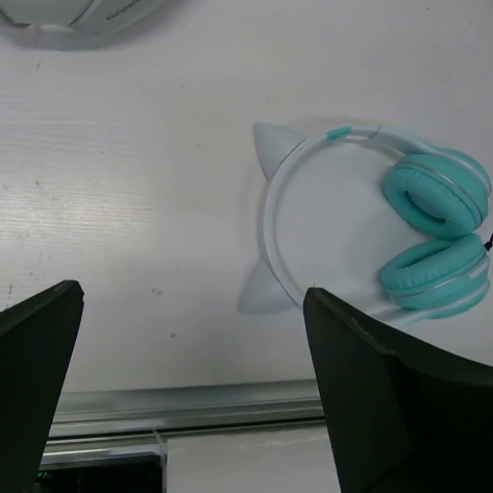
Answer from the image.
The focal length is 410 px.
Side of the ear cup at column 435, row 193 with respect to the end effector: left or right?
right
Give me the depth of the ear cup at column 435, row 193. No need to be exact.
about 33 centimetres
